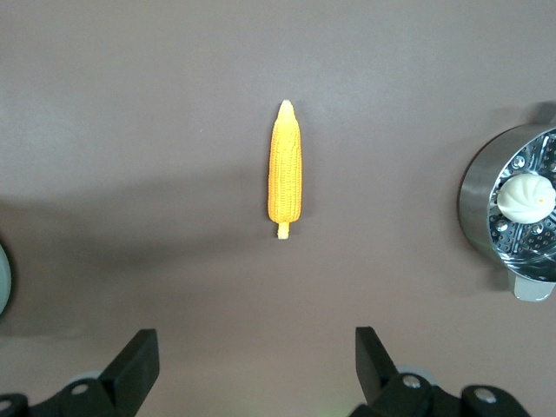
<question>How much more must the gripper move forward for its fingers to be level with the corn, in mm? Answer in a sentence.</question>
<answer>Projected onto the approach axis, the distance from the fingertips to the corn comes to 338 millimeters.</answer>
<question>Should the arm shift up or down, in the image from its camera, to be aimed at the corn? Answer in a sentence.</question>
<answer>From the wrist cam's viewpoint, getting the tool on the corn means going up.</answer>
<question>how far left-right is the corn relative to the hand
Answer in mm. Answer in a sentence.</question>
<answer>The lateral shift required before the jaws line up with the corn is 20 millimeters right.</answer>
